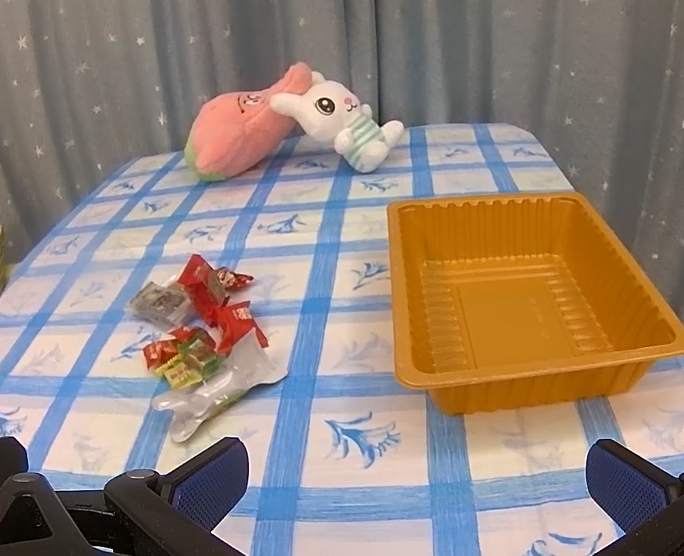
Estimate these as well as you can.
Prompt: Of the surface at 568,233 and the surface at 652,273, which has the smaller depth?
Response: surface at 568,233

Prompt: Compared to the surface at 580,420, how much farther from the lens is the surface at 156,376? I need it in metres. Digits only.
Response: 0.110

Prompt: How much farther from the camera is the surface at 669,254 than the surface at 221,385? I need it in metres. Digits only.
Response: 0.740

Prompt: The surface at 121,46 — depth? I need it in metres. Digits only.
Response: 0.942

